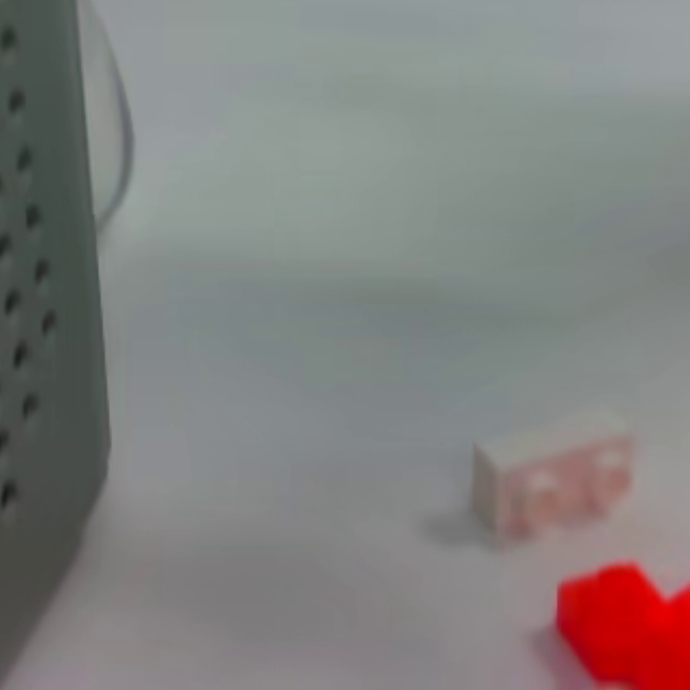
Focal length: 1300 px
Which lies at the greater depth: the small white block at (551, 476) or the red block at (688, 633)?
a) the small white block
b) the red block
a)

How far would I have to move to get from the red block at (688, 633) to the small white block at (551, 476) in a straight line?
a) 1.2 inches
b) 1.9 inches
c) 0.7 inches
b)

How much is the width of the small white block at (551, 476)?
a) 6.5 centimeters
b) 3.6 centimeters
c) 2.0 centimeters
c)

